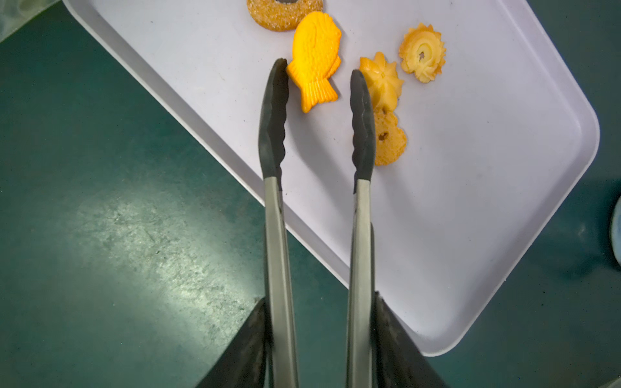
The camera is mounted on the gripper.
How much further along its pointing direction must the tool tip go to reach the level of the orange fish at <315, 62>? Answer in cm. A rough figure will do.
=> The orange fish at <315, 62>: 11 cm.
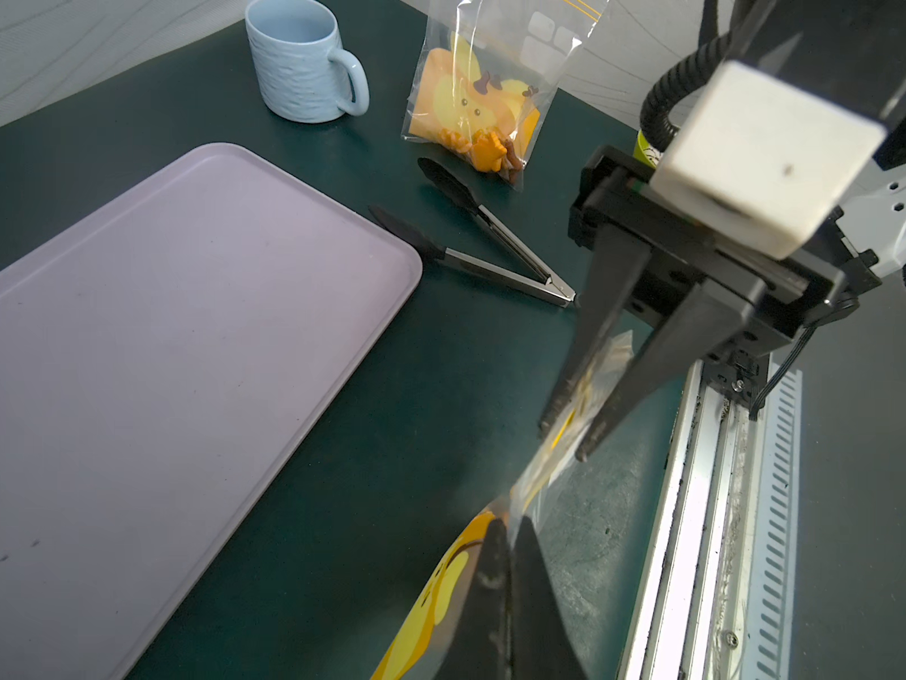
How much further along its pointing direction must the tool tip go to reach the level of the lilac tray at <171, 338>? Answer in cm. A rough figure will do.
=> The lilac tray at <171, 338>: 22 cm.
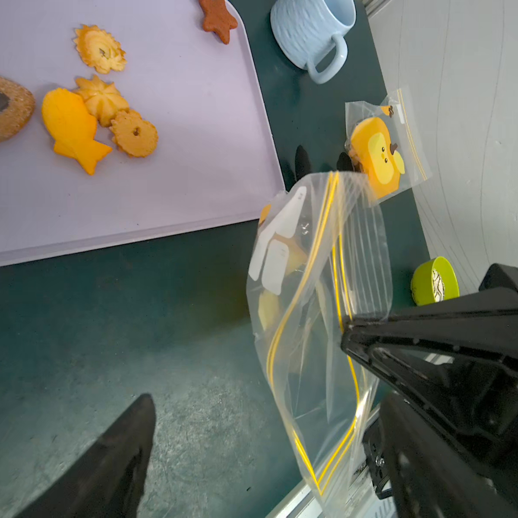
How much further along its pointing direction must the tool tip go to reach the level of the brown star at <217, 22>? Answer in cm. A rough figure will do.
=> The brown star at <217, 22>: 36 cm.
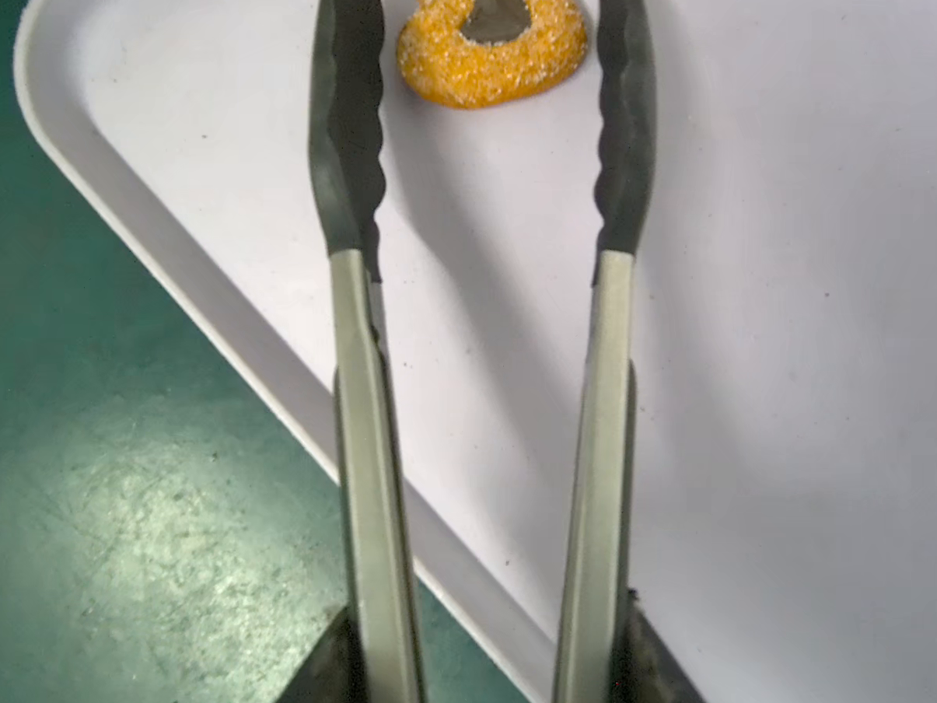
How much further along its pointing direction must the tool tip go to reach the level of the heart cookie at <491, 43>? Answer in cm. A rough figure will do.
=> The heart cookie at <491, 43>: 11 cm.
